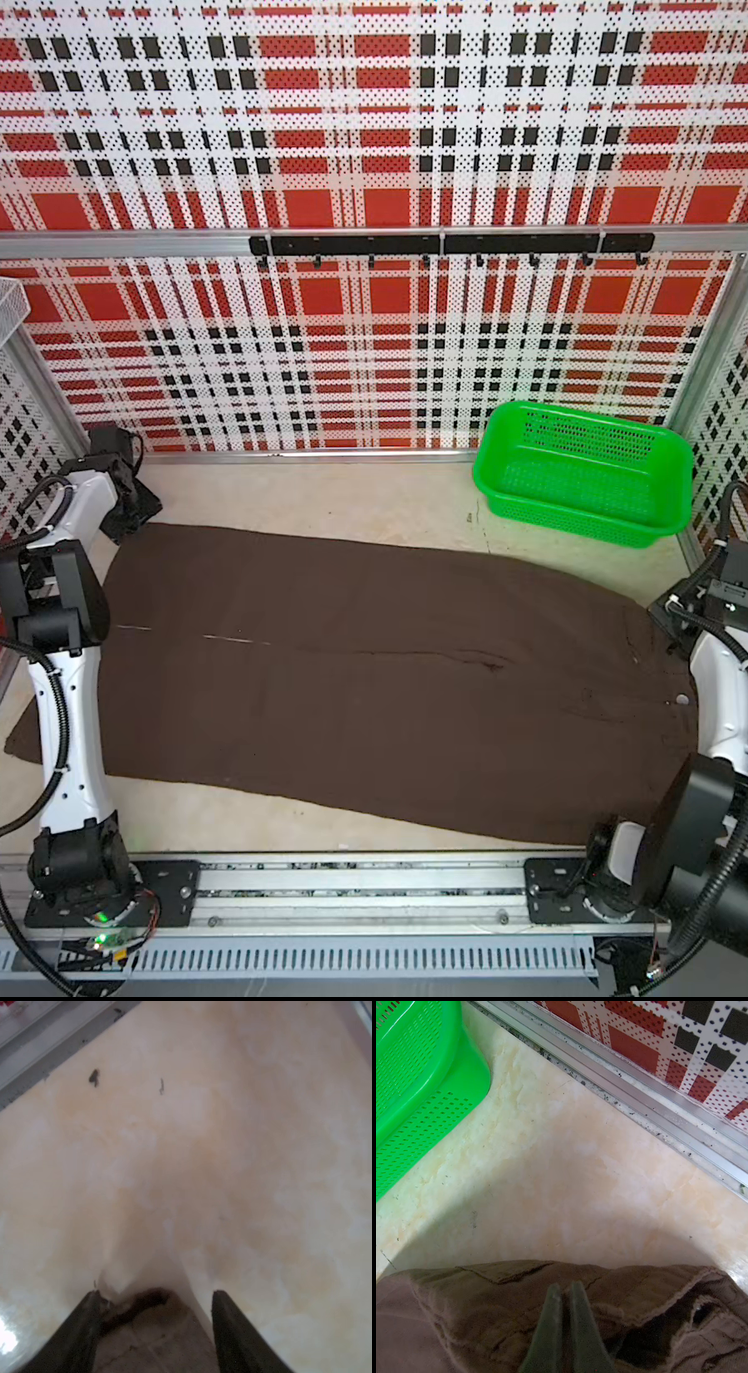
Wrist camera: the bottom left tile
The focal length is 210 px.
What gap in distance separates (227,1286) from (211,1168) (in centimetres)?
5.7

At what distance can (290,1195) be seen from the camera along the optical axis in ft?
0.397

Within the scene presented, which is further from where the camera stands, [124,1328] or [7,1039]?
[7,1039]

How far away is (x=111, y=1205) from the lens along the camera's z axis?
9.6 centimetres

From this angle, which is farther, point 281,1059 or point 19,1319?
point 281,1059

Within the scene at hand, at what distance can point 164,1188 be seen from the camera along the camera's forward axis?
4.04 inches

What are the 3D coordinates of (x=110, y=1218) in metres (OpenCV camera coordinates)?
(-0.037, 0.014, 0.096)

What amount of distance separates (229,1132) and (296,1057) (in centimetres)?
5.4

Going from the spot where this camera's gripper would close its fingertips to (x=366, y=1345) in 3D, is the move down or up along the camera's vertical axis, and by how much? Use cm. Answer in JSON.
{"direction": "down", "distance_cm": 3.5}

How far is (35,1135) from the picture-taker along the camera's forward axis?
3.40 inches

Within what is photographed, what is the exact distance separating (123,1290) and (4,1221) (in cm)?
6.2

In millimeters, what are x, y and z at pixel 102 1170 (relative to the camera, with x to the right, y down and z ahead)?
(-40, -7, 94)

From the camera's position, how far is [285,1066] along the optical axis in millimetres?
119

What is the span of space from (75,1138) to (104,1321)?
8.3cm

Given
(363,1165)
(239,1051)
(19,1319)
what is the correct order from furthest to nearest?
(363,1165), (239,1051), (19,1319)

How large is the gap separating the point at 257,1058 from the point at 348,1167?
0.248 feet

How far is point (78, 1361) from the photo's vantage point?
7.1 centimetres

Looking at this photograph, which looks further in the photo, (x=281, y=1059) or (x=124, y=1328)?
(x=281, y=1059)

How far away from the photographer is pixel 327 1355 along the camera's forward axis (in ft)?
0.423

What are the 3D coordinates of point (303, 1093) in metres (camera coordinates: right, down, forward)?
(0.062, -0.047, 0.123)

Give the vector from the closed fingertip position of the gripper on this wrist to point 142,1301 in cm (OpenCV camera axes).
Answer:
(-0.7, 0.3, 0.6)

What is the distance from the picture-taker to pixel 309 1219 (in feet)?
0.408

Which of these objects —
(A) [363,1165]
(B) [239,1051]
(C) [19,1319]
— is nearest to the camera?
(C) [19,1319]

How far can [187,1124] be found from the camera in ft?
0.346

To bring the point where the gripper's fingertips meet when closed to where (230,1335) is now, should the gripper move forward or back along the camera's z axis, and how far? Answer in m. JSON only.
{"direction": "back", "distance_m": 0.018}

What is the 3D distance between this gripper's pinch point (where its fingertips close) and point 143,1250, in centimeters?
2.2

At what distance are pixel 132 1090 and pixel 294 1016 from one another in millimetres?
95
